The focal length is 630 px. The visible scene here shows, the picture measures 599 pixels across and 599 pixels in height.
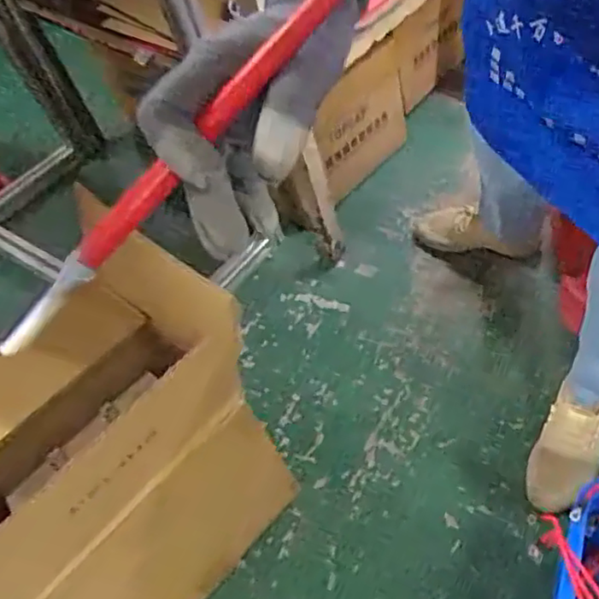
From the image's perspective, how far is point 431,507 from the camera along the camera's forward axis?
93.8cm

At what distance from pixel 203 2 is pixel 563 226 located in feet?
2.282

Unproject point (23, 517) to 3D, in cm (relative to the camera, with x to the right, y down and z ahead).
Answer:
(-22.1, 17.8, 60.5)

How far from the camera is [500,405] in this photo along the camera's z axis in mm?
994

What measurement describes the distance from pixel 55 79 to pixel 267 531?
3.530 feet

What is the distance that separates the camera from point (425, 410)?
1030 millimetres

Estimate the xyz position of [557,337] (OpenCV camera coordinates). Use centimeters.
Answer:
(43.8, 6.3, 101.1)

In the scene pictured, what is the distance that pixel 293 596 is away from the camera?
92.0 cm

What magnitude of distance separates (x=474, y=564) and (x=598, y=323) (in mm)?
379

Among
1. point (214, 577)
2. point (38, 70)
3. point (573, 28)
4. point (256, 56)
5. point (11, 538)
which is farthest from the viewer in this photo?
point (38, 70)

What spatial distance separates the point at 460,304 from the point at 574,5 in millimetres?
709

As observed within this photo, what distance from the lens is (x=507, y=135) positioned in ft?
2.245

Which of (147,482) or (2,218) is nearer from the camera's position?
(147,482)

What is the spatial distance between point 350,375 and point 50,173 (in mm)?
883

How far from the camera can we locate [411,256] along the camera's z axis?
3.982 ft

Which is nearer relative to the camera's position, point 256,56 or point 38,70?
point 256,56

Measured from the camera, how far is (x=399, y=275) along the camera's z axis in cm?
123.3

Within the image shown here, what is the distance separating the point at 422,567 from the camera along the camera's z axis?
89.5cm

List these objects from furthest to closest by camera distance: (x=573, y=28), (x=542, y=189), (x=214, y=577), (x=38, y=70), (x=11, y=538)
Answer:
(x=38, y=70)
(x=214, y=577)
(x=542, y=189)
(x=11, y=538)
(x=573, y=28)

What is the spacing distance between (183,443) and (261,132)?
494mm

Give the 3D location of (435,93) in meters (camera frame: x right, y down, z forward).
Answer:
(0.324, -0.488, 1.420)

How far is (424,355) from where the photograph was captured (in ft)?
3.551

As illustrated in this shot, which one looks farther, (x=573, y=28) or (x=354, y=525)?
(x=354, y=525)
